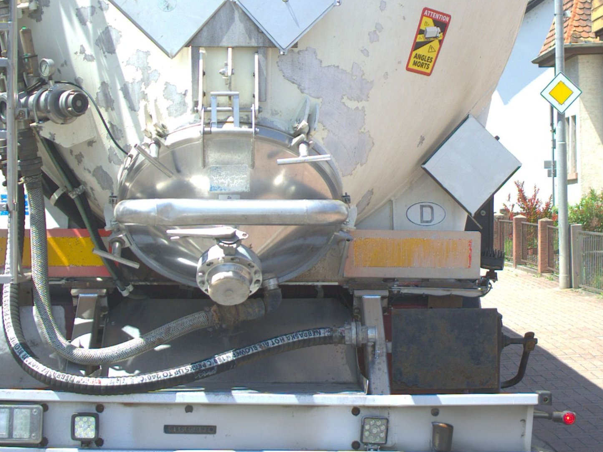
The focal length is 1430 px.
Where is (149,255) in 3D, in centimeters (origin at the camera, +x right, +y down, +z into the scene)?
(-61, 12, 578)

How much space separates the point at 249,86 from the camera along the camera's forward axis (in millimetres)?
5155

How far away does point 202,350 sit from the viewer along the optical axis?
18.6ft

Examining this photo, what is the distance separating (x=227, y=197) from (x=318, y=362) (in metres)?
0.94

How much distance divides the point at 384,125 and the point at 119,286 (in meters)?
1.23

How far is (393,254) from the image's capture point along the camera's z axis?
19.0 ft

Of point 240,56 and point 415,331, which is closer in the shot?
point 240,56

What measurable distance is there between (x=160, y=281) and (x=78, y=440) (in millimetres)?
902

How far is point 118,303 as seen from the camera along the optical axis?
587 centimetres

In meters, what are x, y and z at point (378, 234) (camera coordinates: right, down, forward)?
(0.32, 0.04, 5.95)

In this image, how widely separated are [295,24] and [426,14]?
1.98ft

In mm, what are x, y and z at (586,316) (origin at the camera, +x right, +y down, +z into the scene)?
(3087, 979, 15536)

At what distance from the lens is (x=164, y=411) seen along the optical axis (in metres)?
5.10

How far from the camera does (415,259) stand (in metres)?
5.77

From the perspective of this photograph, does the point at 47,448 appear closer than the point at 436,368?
Yes

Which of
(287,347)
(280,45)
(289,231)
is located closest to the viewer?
(289,231)

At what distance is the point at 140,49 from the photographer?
17.1 feet

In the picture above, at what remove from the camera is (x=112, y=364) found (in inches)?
214

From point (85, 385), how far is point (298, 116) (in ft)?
4.12

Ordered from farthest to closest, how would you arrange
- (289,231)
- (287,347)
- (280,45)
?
(287,347)
(280,45)
(289,231)

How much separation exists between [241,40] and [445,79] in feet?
2.99

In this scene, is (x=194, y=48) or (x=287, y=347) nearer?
(x=194, y=48)

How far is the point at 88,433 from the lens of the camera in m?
5.08
